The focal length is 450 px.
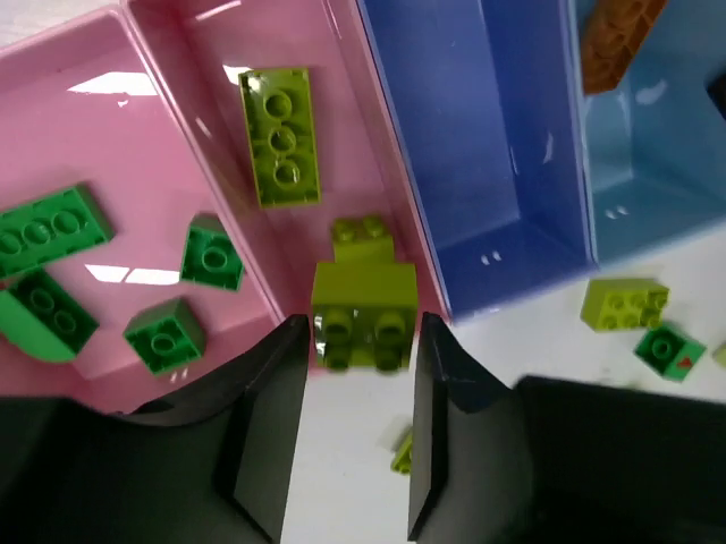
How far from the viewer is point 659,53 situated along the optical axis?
0.220 m

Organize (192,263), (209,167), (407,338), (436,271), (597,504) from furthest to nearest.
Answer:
(192,263)
(436,271)
(209,167)
(407,338)
(597,504)

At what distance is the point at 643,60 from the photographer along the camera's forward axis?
0.232 m

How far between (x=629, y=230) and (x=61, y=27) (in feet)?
0.837

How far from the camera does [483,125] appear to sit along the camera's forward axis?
24.5cm

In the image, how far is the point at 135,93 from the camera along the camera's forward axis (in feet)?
0.698

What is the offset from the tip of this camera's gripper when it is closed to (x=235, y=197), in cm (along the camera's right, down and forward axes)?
(-4.9, -5.0, 4.3)

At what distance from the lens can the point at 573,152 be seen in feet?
0.625

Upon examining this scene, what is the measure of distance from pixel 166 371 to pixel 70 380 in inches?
2.49

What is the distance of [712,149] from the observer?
8.29 inches

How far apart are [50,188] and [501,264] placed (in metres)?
0.237

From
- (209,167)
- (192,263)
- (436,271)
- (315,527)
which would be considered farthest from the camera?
(315,527)

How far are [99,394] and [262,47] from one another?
21.5cm

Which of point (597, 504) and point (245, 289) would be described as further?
point (245, 289)

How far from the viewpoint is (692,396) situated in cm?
37.4

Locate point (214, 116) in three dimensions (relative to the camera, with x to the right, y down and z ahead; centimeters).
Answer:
(-6.9, -7.4, 20.5)

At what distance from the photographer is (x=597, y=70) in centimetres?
21.9

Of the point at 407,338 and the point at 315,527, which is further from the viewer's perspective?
the point at 315,527

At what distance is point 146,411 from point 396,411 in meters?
0.278

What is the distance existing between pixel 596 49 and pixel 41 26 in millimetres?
258

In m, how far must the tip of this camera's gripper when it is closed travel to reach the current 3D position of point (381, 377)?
0.174

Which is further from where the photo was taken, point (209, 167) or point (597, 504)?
point (209, 167)

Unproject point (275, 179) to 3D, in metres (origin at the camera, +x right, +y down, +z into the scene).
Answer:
(-0.043, -0.047, 0.217)

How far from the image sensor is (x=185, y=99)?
0.555 feet

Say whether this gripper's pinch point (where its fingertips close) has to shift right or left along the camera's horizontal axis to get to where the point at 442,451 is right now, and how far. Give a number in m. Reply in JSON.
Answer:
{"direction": "right", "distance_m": 0.019}

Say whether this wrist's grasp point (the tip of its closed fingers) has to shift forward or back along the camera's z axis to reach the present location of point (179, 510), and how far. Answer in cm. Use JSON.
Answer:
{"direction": "back", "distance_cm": 9.2}

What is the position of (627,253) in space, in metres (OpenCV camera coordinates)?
(0.126, -0.011, 0.211)
